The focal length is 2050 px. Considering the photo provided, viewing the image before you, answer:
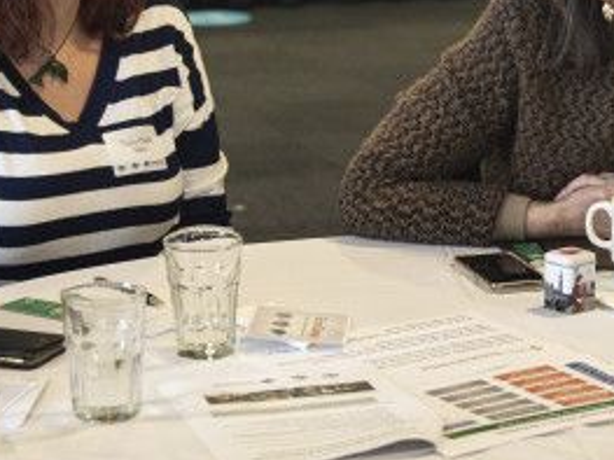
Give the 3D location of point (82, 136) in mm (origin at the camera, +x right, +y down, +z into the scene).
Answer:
(-290, -122, 2767)

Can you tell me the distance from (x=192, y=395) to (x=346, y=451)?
23 centimetres

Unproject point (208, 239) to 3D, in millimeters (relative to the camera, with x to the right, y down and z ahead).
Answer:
(-100, 10, 2166)

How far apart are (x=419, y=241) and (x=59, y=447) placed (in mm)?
826

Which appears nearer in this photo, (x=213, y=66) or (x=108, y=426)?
(x=108, y=426)

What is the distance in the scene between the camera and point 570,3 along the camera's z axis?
8.97ft

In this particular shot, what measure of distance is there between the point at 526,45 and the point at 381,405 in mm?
893

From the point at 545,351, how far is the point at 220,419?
38cm

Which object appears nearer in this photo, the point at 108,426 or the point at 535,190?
the point at 108,426

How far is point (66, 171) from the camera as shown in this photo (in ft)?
9.01

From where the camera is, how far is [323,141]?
632 centimetres

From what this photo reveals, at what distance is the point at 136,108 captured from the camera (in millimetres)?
2813

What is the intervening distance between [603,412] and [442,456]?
0.18 meters

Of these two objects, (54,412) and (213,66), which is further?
(213,66)

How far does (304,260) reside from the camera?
2.54m

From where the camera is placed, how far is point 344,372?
2.07m

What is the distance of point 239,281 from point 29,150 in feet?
1.75

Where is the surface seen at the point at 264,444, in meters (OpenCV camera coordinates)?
(-0.04, 0.19, 1.87)

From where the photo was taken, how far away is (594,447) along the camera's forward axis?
72.7 inches

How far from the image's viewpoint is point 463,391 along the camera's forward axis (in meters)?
2.01

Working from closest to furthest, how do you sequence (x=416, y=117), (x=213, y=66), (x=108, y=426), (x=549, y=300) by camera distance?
(x=108, y=426)
(x=549, y=300)
(x=416, y=117)
(x=213, y=66)

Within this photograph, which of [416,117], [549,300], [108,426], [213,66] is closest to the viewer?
[108,426]

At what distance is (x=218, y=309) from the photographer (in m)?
2.15
